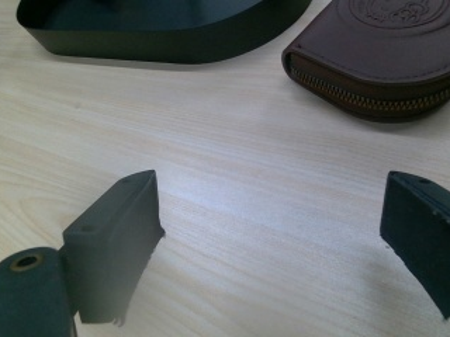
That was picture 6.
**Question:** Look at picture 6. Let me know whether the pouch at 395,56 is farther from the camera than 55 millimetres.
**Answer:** Yes.

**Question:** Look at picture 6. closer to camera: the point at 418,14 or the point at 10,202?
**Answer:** The point at 418,14.

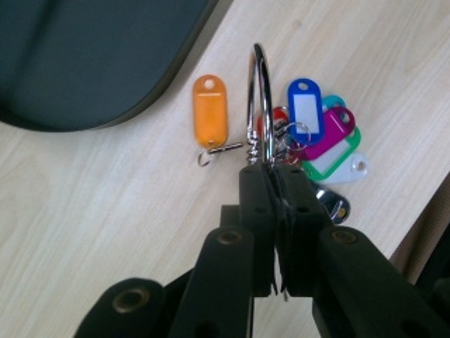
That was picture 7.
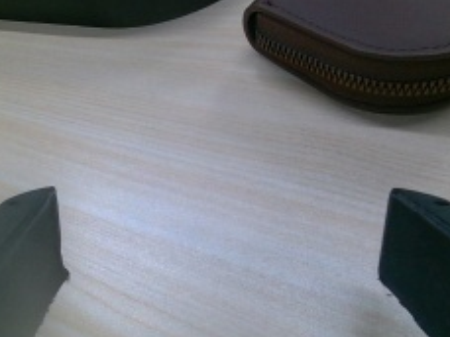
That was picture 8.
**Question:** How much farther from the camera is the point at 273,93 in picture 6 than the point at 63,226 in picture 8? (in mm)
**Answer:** 25 millimetres.

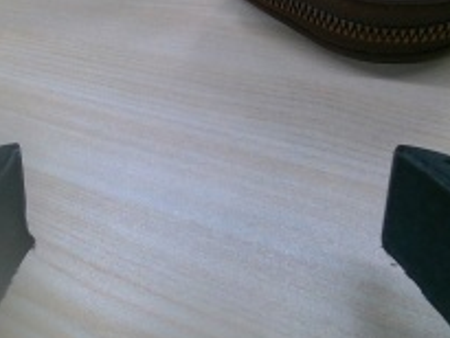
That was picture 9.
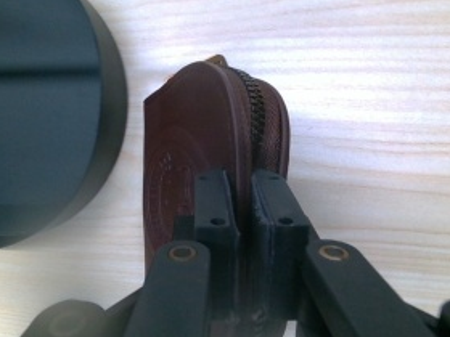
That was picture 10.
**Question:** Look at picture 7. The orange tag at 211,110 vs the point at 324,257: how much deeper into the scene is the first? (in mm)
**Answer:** Approximately 132 millimetres.

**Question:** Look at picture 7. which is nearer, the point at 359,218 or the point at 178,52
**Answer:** The point at 178,52.

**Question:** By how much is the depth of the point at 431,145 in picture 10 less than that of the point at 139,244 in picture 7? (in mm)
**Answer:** 48 millimetres.

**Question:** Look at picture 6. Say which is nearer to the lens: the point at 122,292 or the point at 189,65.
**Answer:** The point at 122,292.

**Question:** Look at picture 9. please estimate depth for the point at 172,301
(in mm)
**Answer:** Approximately 136 millimetres.

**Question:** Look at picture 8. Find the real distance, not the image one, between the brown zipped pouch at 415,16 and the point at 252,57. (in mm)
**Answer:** Approximately 65 millimetres.

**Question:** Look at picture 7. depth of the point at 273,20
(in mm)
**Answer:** Approximately 198 millimetres.

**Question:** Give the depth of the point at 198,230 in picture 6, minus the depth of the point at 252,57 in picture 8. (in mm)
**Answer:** -33 millimetres.

